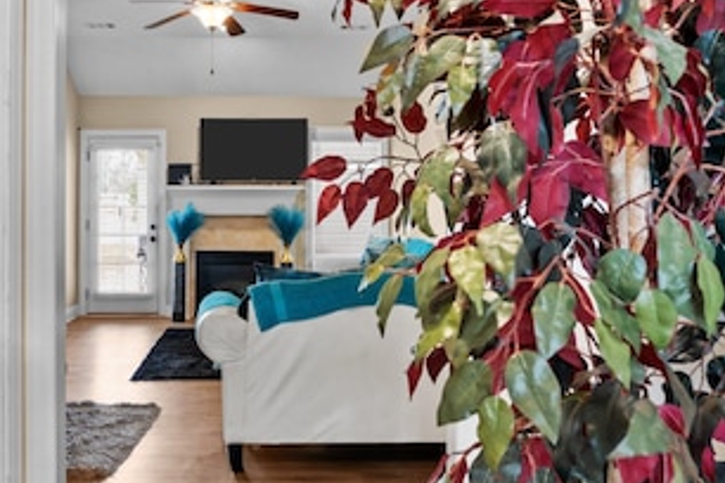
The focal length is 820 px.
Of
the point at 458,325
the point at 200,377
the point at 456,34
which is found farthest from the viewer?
the point at 200,377

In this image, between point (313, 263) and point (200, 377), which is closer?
point (200, 377)

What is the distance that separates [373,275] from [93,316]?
8.04m

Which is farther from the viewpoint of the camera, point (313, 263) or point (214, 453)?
point (313, 263)

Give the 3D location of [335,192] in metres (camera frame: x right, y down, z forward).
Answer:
(-0.04, -0.06, 1.07)

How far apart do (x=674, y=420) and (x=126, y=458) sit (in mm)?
3706

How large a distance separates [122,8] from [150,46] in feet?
4.33

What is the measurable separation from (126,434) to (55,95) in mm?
2505

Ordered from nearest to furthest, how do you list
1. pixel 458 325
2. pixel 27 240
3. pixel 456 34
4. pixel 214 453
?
pixel 458 325 < pixel 456 34 < pixel 27 240 < pixel 214 453

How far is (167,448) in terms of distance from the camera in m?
4.26

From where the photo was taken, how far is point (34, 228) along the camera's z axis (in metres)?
2.41

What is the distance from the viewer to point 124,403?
5.06 meters

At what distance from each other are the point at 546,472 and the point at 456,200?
28 cm

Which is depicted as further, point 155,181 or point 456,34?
point 155,181

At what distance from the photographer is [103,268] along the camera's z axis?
852cm

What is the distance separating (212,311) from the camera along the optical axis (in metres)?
3.96

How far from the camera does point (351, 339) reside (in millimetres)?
3897

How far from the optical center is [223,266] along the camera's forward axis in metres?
8.41

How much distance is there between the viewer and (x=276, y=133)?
849 centimetres

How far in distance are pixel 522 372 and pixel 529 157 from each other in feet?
0.80

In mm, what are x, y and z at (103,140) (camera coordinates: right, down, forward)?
(-2781, -1077, 8459)

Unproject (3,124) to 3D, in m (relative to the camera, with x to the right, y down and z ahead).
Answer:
(-1.03, -0.34, 2.24)

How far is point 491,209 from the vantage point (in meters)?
0.82
